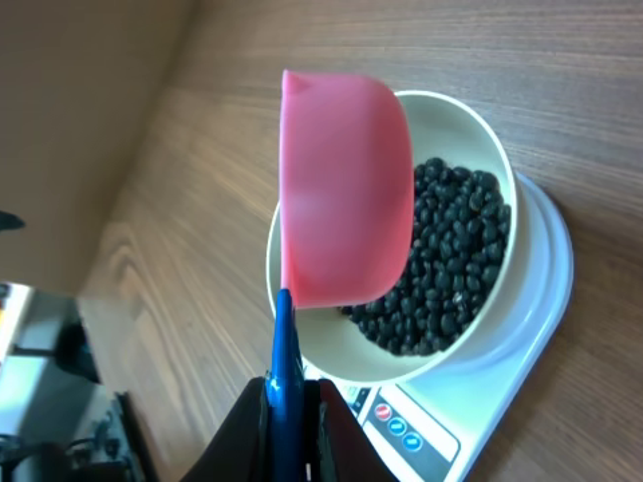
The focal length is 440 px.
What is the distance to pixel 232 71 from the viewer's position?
2.097 feet

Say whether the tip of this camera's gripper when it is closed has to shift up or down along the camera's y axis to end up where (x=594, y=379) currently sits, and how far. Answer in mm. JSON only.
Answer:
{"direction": "down", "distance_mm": 41}

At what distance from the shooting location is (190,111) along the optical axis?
2.347 ft

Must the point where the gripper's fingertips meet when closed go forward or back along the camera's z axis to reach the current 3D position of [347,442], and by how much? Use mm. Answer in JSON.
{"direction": "back", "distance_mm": 29}

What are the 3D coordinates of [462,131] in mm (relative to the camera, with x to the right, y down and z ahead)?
(79, -62, 249)

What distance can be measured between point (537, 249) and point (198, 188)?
1.627 ft

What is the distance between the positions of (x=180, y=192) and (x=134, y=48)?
34.4 cm

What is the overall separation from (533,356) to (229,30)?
64.7cm

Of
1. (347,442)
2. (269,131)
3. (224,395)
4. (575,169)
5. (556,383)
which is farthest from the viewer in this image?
(269,131)

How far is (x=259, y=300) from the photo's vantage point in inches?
18.34

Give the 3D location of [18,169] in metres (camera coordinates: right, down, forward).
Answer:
(-0.564, -0.134, 0.767)

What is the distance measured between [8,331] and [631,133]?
2.359 m

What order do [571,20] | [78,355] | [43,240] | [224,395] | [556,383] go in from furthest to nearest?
[78,355]
[43,240]
[224,395]
[571,20]
[556,383]

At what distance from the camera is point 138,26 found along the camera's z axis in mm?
791

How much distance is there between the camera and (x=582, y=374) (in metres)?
0.248

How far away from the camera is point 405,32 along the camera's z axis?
407 millimetres

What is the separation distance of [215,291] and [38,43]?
1.866ft

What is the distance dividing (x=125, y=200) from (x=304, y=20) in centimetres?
52.1

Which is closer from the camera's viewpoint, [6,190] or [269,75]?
[269,75]

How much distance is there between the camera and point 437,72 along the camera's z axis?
36.9 centimetres

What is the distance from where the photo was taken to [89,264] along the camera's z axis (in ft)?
2.997

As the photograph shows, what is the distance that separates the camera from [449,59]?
0.363m

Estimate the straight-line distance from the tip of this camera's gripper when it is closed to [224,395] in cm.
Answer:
41.1

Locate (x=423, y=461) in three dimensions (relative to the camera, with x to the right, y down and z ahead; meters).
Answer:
(0.064, 0.139, 0.277)

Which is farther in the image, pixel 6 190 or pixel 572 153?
pixel 6 190

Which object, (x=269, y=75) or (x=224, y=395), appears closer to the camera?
(x=224, y=395)

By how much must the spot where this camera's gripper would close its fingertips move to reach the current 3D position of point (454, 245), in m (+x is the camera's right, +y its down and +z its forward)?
(0.083, -0.032, 0.164)
